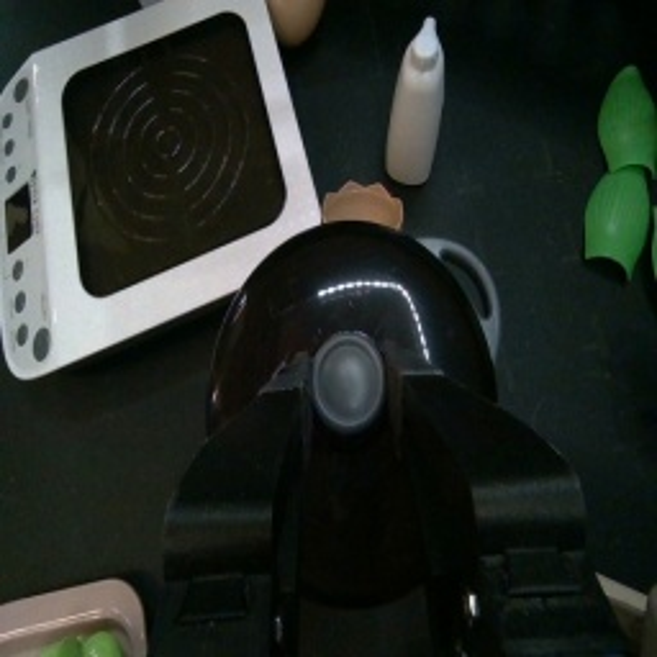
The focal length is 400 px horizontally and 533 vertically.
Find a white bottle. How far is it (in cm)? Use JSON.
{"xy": [419, 98], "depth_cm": 20.1}
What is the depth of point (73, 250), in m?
0.221
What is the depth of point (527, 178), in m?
0.244
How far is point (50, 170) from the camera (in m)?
0.233
